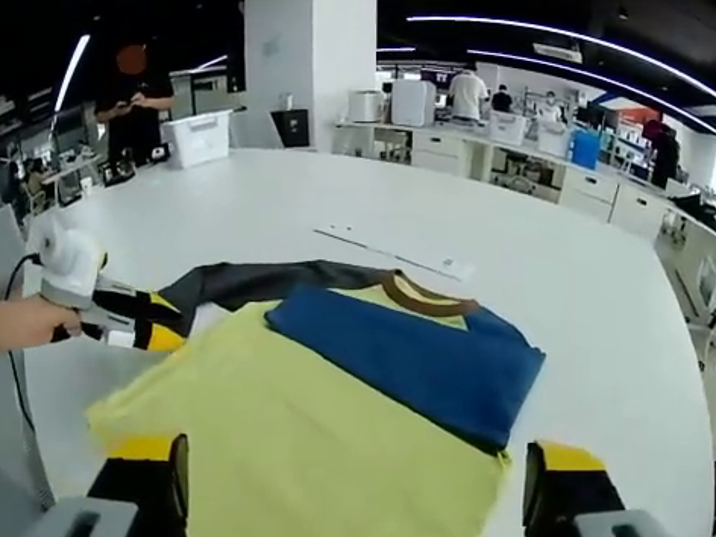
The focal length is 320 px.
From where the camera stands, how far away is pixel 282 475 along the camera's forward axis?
0.208 meters

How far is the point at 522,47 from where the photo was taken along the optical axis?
14.549ft

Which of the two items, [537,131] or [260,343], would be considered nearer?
[260,343]

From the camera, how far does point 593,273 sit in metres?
0.489

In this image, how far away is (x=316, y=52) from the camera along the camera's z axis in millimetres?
2312

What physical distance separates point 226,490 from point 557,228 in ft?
2.632

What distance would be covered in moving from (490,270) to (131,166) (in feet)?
5.224

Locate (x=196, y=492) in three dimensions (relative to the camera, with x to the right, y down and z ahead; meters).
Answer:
(-0.129, 0.176, 0.184)

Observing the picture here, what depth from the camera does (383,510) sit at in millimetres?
185

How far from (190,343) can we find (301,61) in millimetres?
2836

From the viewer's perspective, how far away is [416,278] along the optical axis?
460mm

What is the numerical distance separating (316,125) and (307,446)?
2.811m

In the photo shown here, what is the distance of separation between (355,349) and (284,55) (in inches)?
118.15

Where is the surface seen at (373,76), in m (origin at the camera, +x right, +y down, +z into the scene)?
(0.176, -2.055, 2.967)

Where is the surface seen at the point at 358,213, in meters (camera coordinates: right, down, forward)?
(0.002, -0.118, 0.675)

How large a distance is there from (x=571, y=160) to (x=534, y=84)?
4536 millimetres

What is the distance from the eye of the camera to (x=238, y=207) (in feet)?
2.384

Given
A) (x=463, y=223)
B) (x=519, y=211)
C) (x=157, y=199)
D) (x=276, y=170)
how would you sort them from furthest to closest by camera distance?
(x=276, y=170) → (x=157, y=199) → (x=519, y=211) → (x=463, y=223)

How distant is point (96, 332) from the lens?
246mm

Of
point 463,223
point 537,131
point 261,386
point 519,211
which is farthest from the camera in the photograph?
point 537,131

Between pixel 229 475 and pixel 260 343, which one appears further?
pixel 260 343

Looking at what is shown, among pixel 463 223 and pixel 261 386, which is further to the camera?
pixel 463 223

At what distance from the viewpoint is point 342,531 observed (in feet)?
0.558
